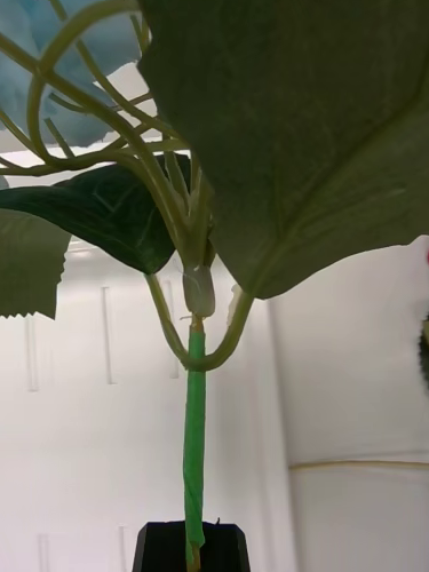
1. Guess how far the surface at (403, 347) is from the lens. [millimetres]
351 millimetres
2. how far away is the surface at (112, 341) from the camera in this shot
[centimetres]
34.1 centimetres
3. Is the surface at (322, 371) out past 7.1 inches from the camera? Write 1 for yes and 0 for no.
1
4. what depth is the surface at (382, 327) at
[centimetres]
35.3 centimetres
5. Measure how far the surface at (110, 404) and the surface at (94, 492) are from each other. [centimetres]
6.5 centimetres
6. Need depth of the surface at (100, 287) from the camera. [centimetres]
34.7 centimetres
